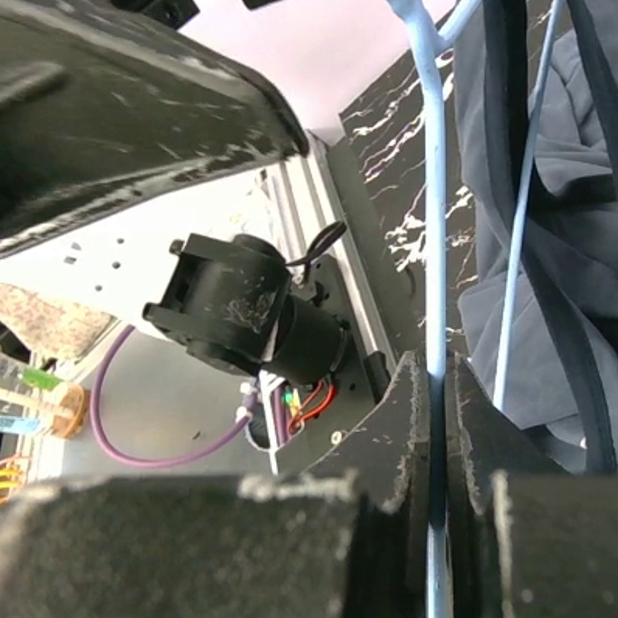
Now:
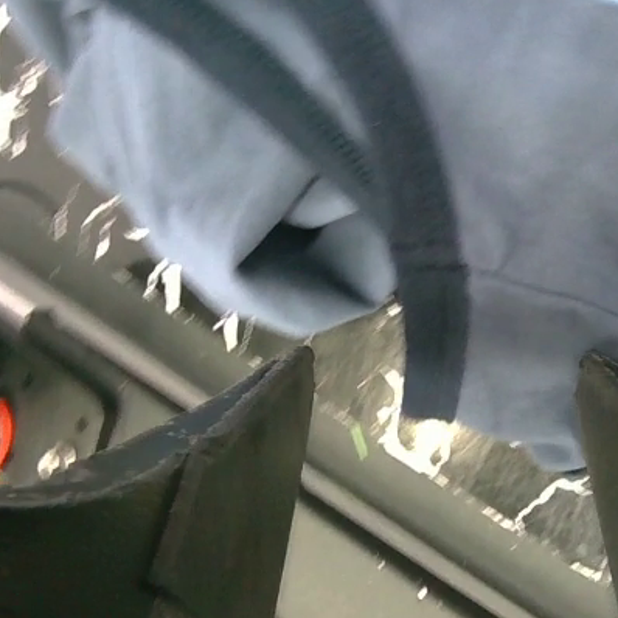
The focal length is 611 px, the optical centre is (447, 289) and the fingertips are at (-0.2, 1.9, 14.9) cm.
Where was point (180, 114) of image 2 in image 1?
[530, 346]
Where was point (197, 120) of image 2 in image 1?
[535, 352]
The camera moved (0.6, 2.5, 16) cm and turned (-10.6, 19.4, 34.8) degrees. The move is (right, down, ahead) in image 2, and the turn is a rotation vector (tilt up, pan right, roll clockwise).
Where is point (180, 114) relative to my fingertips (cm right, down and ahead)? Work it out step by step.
Same point in image 1: (530, 346)
Lens distortion: small
With the camera's turn undone = (530, 346) rotated by (10.6, -19.4, -34.8) degrees = (317, 242)
Shift in x = 317 − 180 = 137 px
Pixels from centre = 317 − 447 = -130 px
Depth = (focal length × move right − pixels from centre × move ahead) / shift = (611 × 0.6 − (-130) × 16) / 137 = (366.6 − (-2080)) / 137 = 2446.6 / 137 = 17.9 cm
Right of the camera = (x − centre x) × depth / focal length = (180 − 447) × 17.9 / 611 = -7.8 cm
Down from the camera = (y − centre y) × depth / focal length = (114 − 289) × 17.9 / 611 = -5.1 cm
Offset = (right, down, depth) − fingertips = (-7.8, -5.1, 17.9) − (-0.2, 1.9, 14.9) = (-7.6, -7.0, 3.0) cm
Would the fingertips close on that exact spot? no
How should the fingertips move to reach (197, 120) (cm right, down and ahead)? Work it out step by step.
Same point in image 1: (535, 352)
Lens distortion: small
With the camera's turn undone = (535, 352) rotated by (10.6, -19.4, -34.8) degrees = (325, 245)
Shift in x = 325 − 197 = 128 px
Pixels from centre = 325 − 447 = -122 px
Depth = (focal length × move right − pixels from centre × move ahead) / shift = (611 × 0.6 − (-122) × 16) / 128 = (366.6 − (-1952)) / 128 = 2318.6 / 128 = 18.1 cm
Right of the camera = (x − centre x) × depth / focal length = (197 − 447) × 18.1 / 611 = -7.4 cm
Down from the camera = (y − centre y) × depth / focal length = (120 − 289) × 18.1 / 611 = -5.0 cm
Offset = (right, down, depth) − fingertips = (-7.4, -5.0, 18.1) − (-0.2, 1.9, 14.9) = (-7.2, -6.9, 3.2) cm
Would the fingertips close on that exact spot? no
